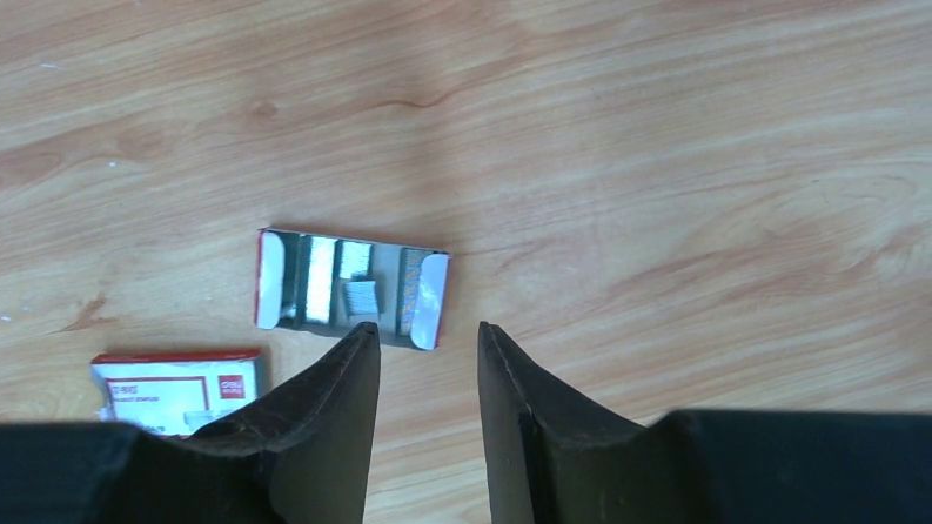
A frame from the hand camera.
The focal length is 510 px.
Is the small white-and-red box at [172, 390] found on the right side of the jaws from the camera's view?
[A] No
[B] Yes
A
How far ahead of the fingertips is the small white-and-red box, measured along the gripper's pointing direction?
1.1 cm
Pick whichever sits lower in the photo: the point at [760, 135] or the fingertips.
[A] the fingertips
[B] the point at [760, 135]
A
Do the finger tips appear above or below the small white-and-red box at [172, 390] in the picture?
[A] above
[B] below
A
